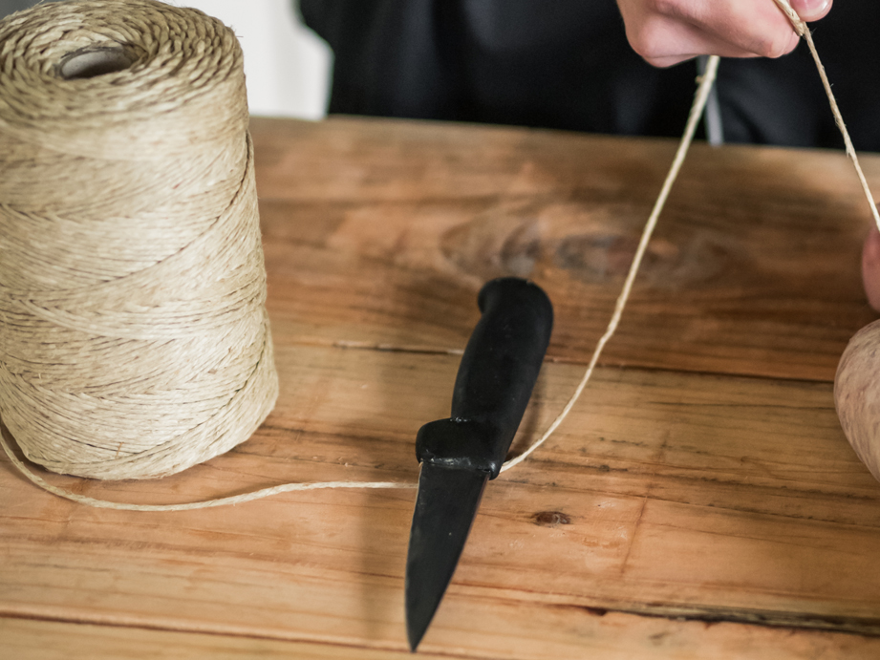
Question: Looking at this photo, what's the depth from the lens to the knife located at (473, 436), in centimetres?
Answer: 83.0

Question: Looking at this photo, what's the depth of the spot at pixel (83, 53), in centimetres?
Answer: 80.0

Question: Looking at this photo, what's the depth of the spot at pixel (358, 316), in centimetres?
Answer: 92.2

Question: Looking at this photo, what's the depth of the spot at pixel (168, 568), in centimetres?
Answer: 80.4

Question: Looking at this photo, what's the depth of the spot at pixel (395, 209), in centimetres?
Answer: 97.9

